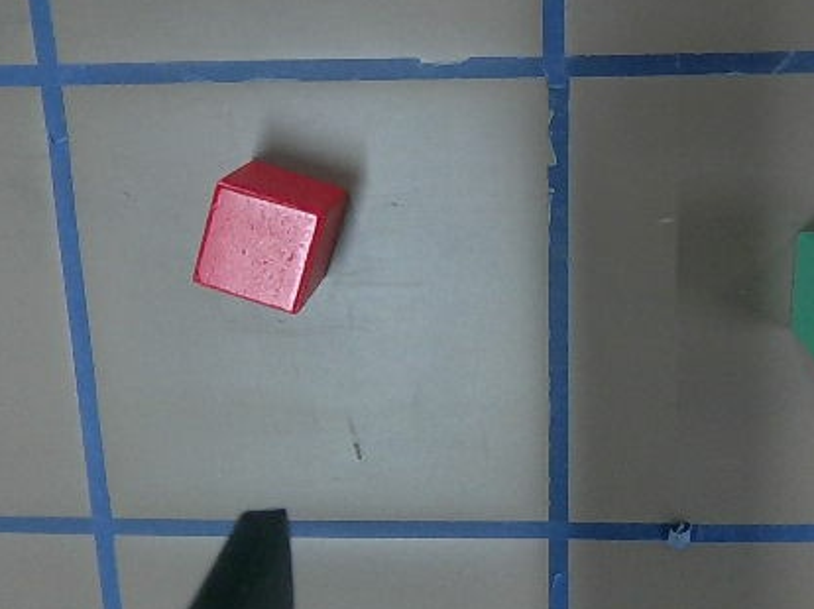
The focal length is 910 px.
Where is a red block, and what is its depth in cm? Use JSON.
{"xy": [274, 224], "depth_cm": 39.1}
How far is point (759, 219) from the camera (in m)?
0.430
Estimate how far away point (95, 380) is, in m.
0.464
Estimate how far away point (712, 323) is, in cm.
44.3
